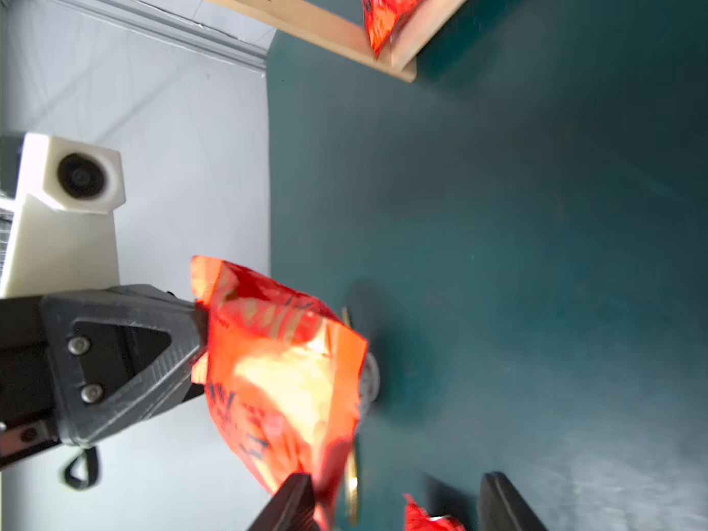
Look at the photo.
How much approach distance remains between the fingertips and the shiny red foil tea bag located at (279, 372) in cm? 1.8 cm
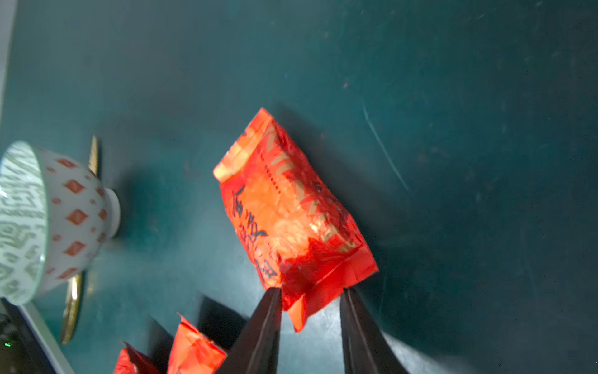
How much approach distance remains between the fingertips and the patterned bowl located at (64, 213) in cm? 6.4 cm
